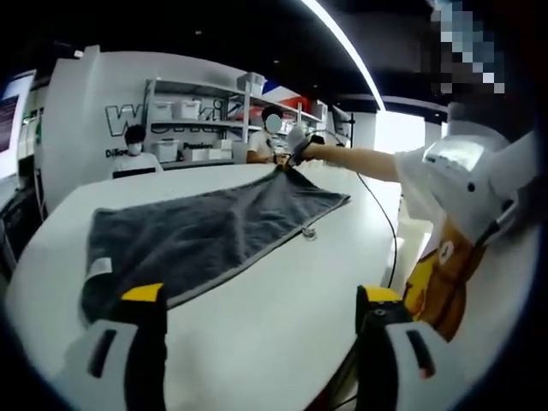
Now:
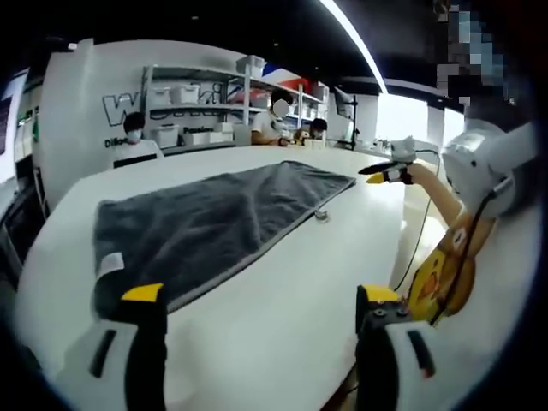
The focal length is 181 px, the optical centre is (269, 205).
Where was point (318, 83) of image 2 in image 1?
[317, 101]
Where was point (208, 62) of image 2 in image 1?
[209, 78]
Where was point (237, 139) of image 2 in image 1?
[236, 157]
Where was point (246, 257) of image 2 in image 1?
[228, 270]
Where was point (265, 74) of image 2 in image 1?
[264, 92]
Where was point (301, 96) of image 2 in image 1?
[300, 114]
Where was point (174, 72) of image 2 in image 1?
[176, 86]
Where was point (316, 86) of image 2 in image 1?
[315, 105]
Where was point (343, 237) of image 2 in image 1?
[330, 254]
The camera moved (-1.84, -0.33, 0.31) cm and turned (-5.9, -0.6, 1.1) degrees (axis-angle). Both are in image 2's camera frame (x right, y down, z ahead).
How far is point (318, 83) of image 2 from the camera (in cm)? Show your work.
Same point in image 1: (317, 101)
Lens distortion: too large to triangulate
Estimated depth ≈ 440.7 cm
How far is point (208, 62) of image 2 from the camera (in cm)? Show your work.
Same point in image 1: (209, 78)
Lens distortion: too large to triangulate
Estimated depth ≈ 228.0 cm
